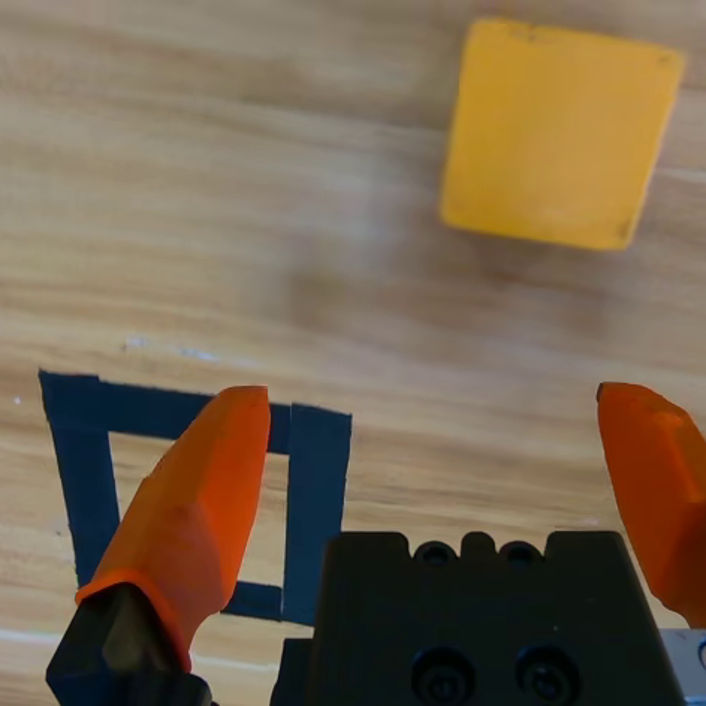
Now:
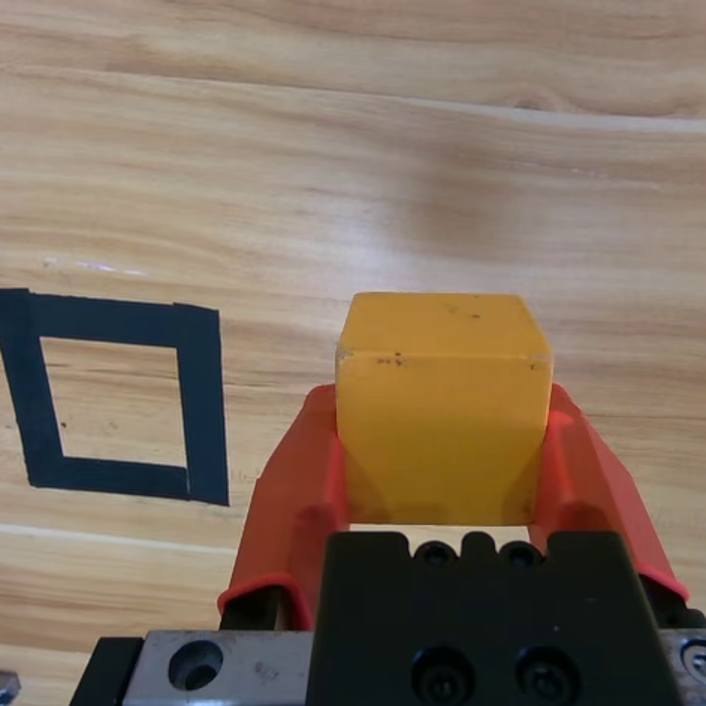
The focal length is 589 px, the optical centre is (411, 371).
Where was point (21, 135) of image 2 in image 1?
[106, 181]
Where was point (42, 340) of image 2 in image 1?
[111, 436]
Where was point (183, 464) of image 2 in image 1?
[278, 583]
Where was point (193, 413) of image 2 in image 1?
[300, 529]
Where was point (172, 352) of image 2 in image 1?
[284, 459]
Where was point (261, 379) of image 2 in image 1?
[394, 496]
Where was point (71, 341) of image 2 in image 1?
[149, 440]
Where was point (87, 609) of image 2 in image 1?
out of view
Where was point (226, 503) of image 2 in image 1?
hidden
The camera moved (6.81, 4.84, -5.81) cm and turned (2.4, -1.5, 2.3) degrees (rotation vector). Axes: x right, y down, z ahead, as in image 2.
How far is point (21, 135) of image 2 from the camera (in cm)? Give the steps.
In image 1: (106, 181)
Lens distortion: small
With the camera's turn undone = (106, 181) rotated by (-2.4, 1.5, -2.3) degrees = (122, 222)
Parallax in x = 122 - 21 = 101 px
Pixels from centre = 122 - 411 = -289 px
Depth = (focal length * move right - pixels from centre * move ahead) / parallax = (589 * 6.81 - (-289) * (-5.81)) / 101 = (4011.09 - 1679.09) / 101 = 2332 / 101 = 23.1 cm
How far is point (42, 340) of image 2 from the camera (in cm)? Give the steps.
In image 1: (111, 436)
Lens distortion: small
With the camera's turn undone = (111, 436) rotated by (-2.4, 1.5, -2.3) degrees = (132, 472)
Parallax in y = 472 - 340 = 132 px
Pixels from centre = 472 - 371 = 101 px
Depth = (focal length * move down - pixels from centre * move ahead) / parallax = (589 * 4.84 - 101 * (-5.81)) / 132 = (2850.76 - (-586.81)) / 132 = 3437.57 / 132 = 26.0 cm
